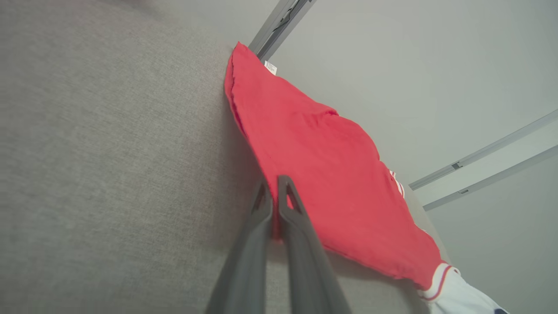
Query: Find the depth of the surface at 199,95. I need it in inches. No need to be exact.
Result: 8
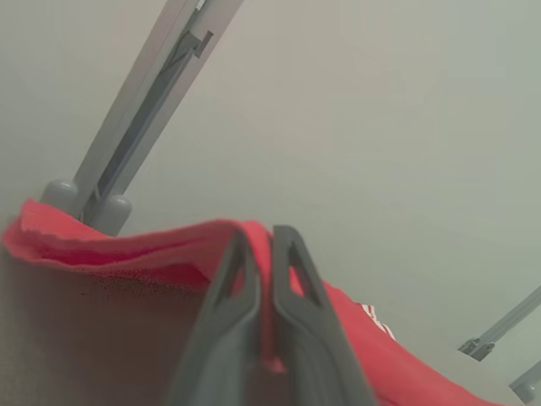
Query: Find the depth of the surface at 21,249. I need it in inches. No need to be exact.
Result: 11
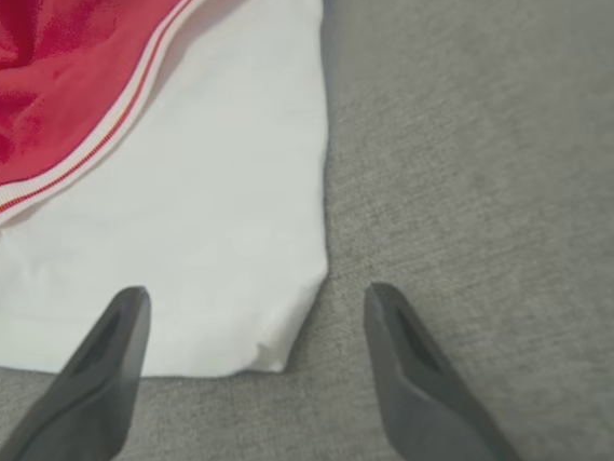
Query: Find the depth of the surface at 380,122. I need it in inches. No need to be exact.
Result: 5
